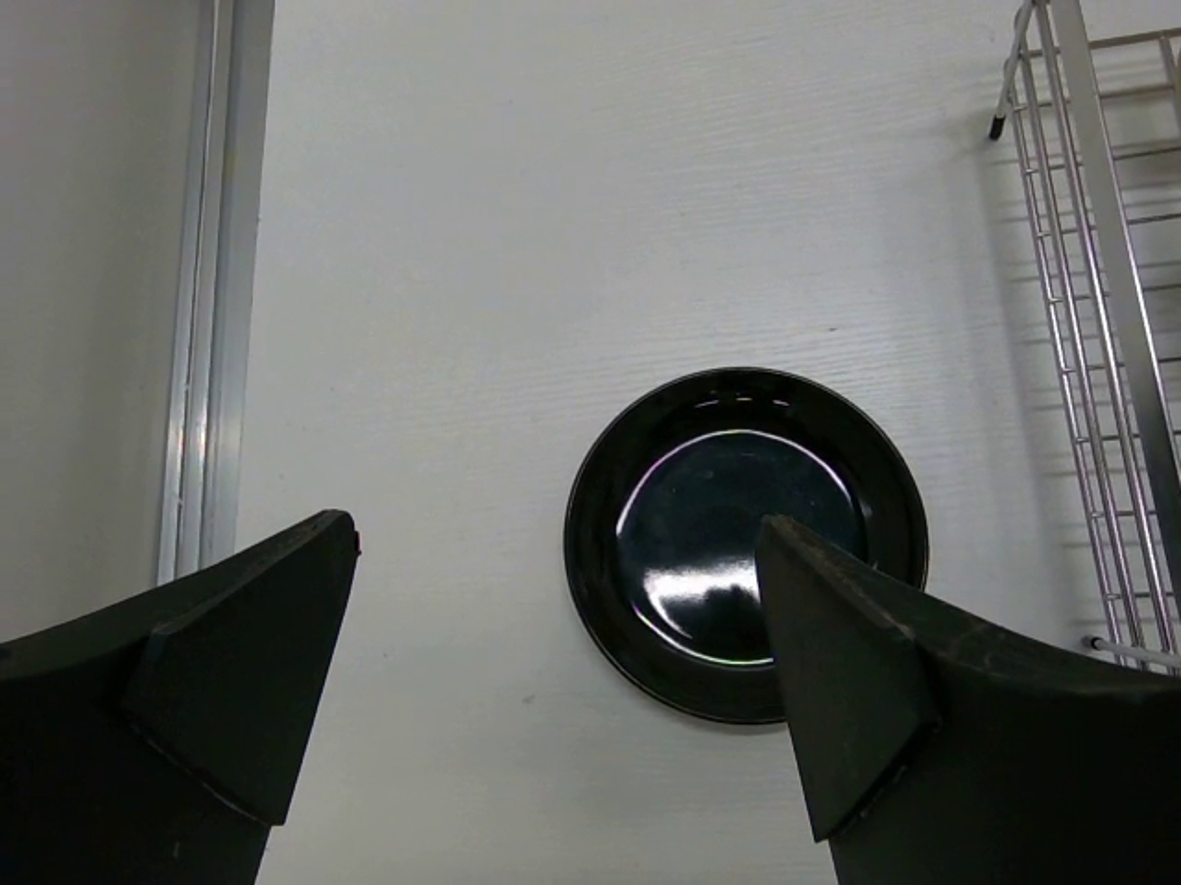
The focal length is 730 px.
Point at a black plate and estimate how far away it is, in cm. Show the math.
Location: (727, 447)
Opposite edges: (607, 656), (863, 414)
Apparent size = sqrt((863 - 607)^2 + (656 - 414)^2) = 352 px
Real size ≈ 15.0 cm
Distance = focal length * real size / apparent size = 730 * 15.0 / 352 = 31.1 cm
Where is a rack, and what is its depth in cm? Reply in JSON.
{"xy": [1100, 192], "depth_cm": 22.2}
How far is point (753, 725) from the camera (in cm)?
30.5
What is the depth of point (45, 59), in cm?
39.3
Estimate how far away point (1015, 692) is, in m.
0.061
